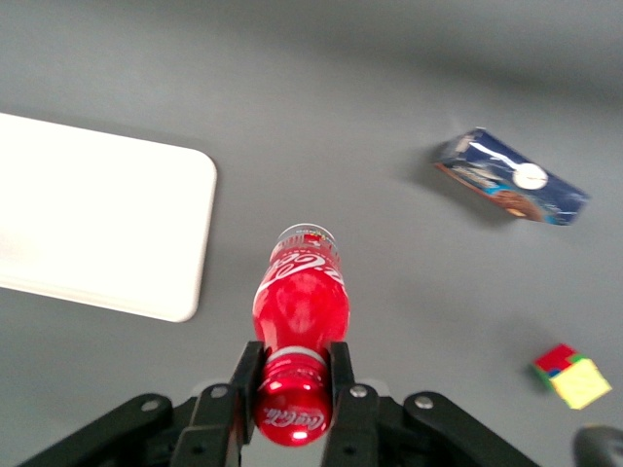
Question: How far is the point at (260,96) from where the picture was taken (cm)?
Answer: 55.4 cm.

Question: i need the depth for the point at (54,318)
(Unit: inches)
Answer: 23.6 in.

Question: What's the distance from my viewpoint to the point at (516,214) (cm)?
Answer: 53.8 cm.

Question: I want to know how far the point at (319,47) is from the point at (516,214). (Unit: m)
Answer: 0.374 m.

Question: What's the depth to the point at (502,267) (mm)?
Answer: 570 mm.

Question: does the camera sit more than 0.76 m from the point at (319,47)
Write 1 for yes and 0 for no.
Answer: 0

